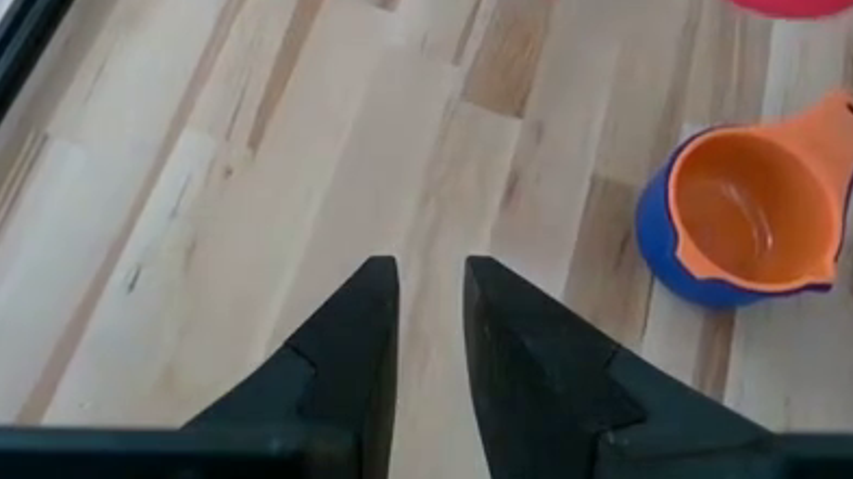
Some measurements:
Q1. If the camera had to dodge the smooth orange cup, which way should it dodge, right or left? Return JSON.
A1. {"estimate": "left"}

Q2. Holding the gripper still, which way must the smooth orange cup be shifted, right or left as the camera sees it, to end up at the gripper? Return JSON.
A2. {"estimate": "left"}

